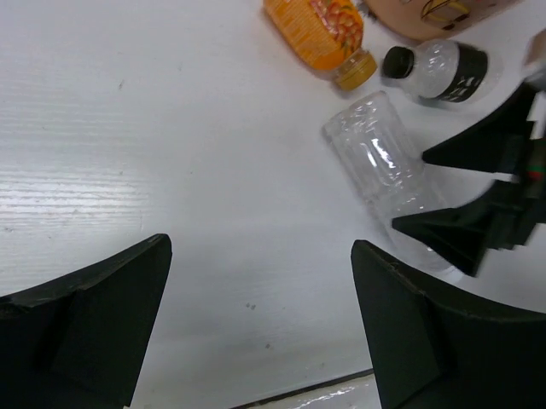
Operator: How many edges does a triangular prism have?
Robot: Nine edges
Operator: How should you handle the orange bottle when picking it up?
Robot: Grip it gently around the middle and keep it steady so it doesn't roll away.
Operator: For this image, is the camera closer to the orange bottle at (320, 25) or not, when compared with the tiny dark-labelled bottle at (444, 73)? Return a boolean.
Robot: True
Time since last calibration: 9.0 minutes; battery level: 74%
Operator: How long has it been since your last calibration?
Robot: It has been 9.0 minutes since the last calibration.
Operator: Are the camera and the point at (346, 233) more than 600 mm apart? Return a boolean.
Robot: False
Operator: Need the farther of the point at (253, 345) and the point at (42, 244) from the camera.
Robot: The point at (253, 345).
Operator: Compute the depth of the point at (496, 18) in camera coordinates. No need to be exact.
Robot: 466 mm.
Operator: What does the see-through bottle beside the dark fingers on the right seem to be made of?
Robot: Clear plastic
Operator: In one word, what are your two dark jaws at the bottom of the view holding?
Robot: Nothing
